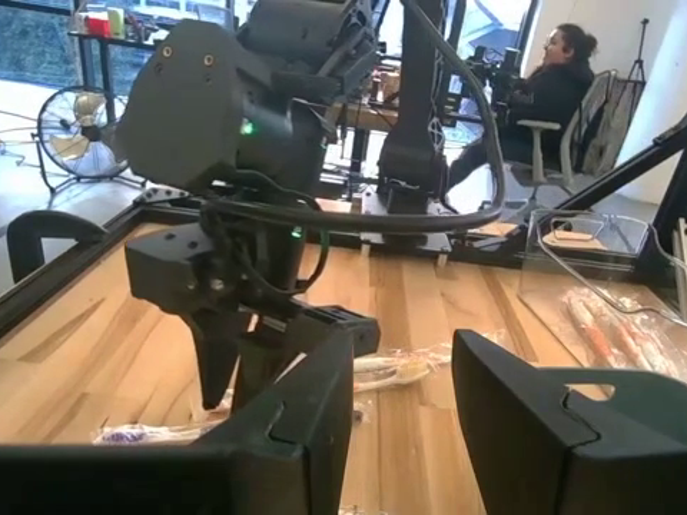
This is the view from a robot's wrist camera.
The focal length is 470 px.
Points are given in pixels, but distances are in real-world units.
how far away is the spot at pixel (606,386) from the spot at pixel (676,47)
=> About 4616 mm
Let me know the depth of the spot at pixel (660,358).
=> About 464 mm
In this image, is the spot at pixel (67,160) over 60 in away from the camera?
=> Yes
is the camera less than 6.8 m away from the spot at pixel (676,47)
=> Yes
